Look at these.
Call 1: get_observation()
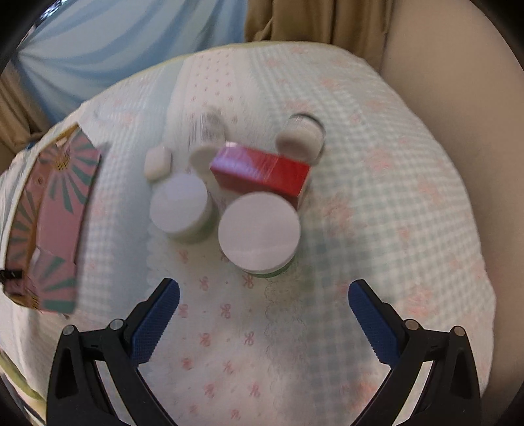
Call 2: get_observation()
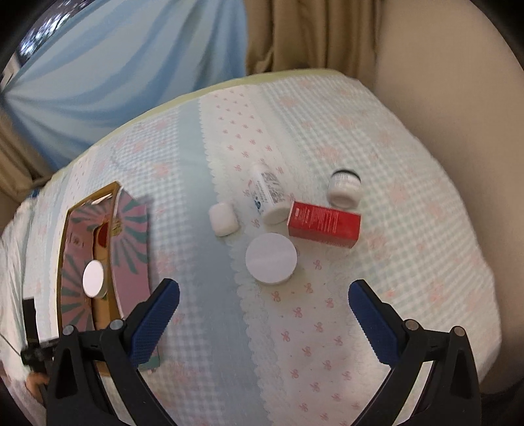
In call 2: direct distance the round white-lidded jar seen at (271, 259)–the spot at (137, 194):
0.333 m.
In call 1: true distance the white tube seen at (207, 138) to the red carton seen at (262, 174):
0.087 m.
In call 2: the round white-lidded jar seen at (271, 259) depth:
0.255 m.
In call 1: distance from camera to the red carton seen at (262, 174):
0.199 m.
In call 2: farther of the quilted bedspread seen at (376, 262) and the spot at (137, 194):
The spot at (137, 194).
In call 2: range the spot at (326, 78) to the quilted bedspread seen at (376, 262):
0.554 m.
